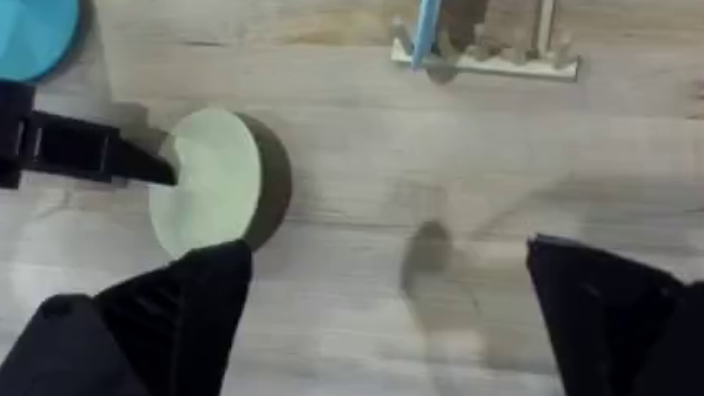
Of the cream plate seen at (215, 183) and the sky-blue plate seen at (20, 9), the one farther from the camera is the sky-blue plate.
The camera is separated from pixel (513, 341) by 41.5 cm.
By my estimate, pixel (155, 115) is 48.7 cm from the camera.
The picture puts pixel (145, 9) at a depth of 49.4 cm.
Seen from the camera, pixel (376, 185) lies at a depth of 44.3 cm.
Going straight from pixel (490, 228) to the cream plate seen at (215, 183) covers 19.8 cm.
